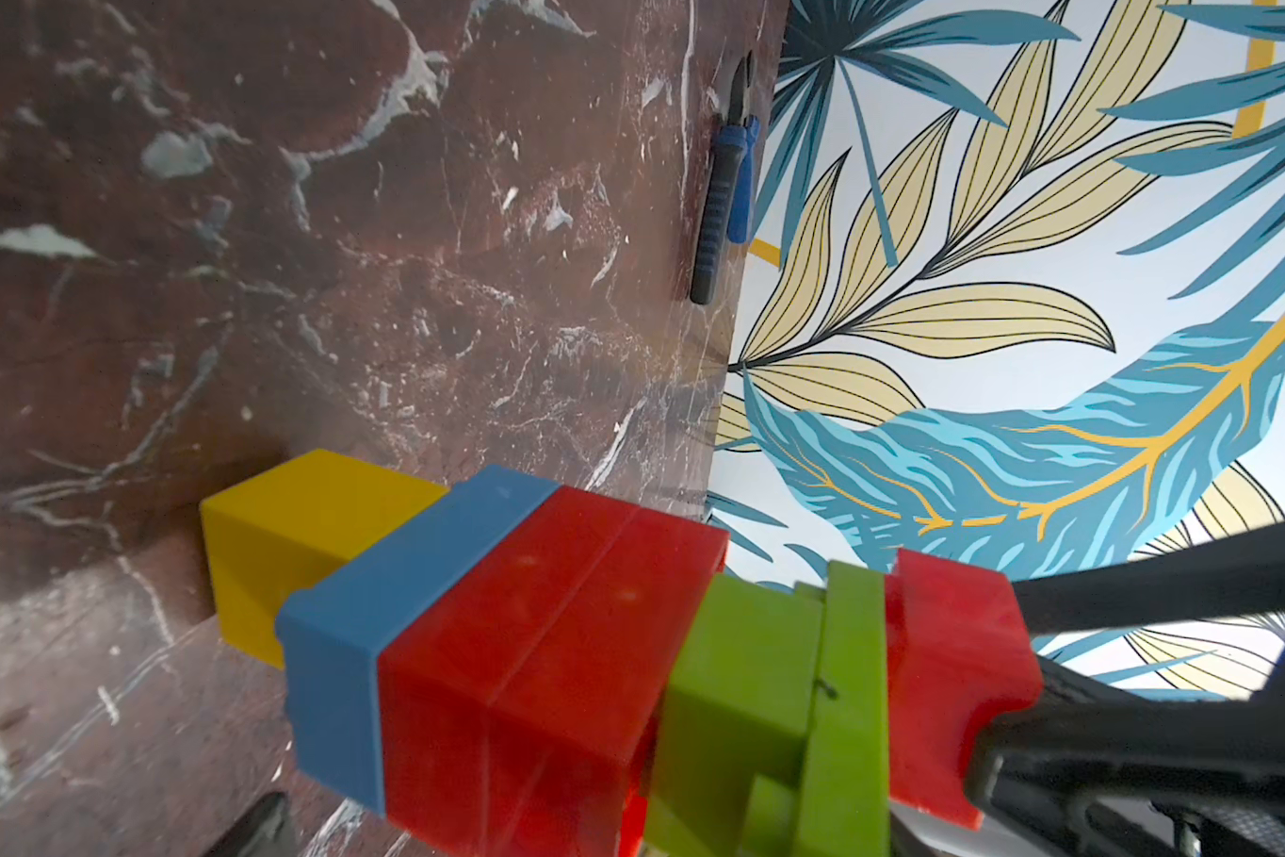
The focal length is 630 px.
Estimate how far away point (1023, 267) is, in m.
0.595
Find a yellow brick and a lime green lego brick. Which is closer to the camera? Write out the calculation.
Yellow brick: at (300, 518), depth ≈ 12.5 cm
Lime green lego brick: at (740, 683), depth ≈ 9.2 cm
Compare the depths: 9.2 < 12.5
Closer to the camera: lime green lego brick
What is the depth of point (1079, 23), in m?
0.537
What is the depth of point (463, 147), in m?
0.187
